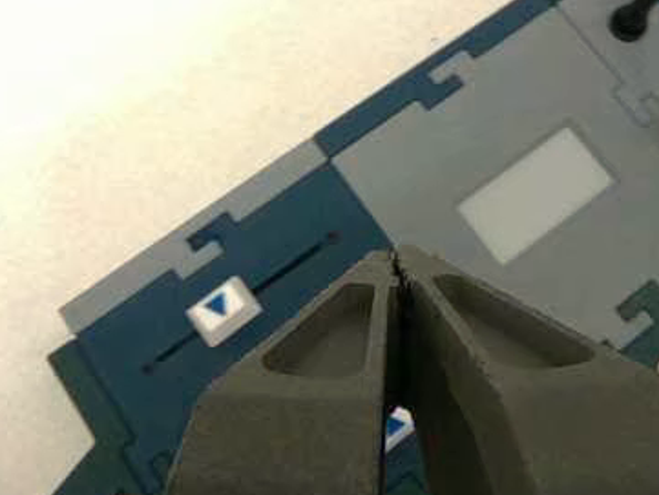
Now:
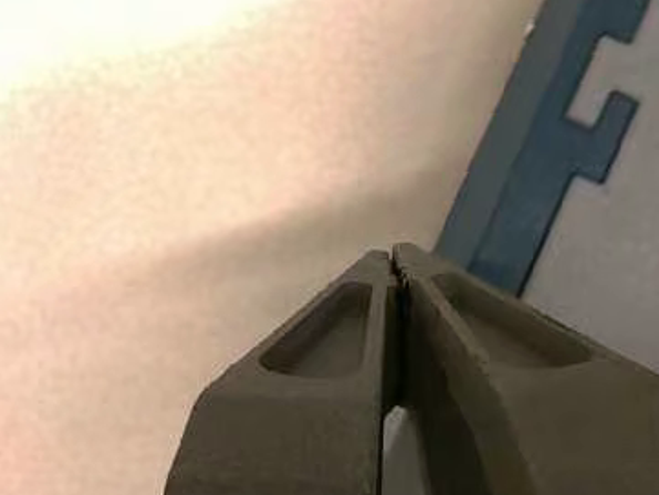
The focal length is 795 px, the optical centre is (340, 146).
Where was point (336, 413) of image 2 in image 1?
on the gripper
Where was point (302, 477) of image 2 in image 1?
on the gripper
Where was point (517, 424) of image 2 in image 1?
on the gripper
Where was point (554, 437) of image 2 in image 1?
on the gripper
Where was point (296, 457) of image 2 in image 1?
on the gripper
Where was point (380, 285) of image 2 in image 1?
on the gripper
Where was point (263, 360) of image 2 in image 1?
on the gripper
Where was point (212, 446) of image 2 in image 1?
on the gripper
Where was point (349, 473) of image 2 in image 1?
on the gripper
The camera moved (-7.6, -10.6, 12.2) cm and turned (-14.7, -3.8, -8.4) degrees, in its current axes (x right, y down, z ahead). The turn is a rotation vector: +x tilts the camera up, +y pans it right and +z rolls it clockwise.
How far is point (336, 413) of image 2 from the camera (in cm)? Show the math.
In image 1: it moves with the camera, so can't triangulate
Depth by eye ≈ 8.0 cm
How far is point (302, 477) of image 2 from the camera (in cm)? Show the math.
In image 1: it moves with the camera, so can't triangulate
Depth by eye ≈ 7.1 cm
